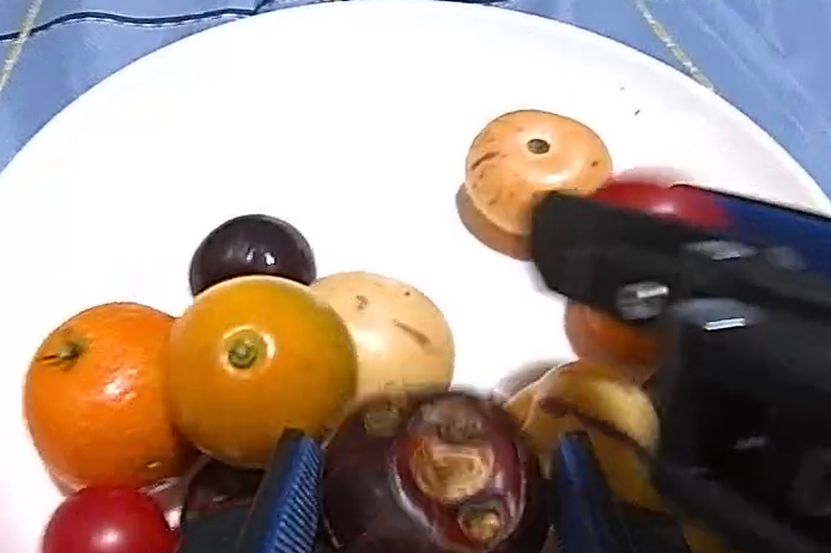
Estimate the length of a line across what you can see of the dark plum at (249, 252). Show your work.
Actual span ≈ 3.1 cm
Edge pixels: (192, 257), (310, 247)
Apparent span = √((310 - 192)² + (257 - 247)²) = 118 px
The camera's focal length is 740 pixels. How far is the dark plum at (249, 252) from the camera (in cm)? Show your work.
Distance from the camera = focal length · actual span / apparent span = 740 · 3.1 / 118 = 19.4 cm
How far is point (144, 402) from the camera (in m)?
0.141
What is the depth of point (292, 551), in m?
0.097
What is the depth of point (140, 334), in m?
0.149
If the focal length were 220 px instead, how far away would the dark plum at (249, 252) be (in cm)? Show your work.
Distance from the camera = focal length · actual span / apparent span = 220 · 3.1 / 118 = 5.8 cm
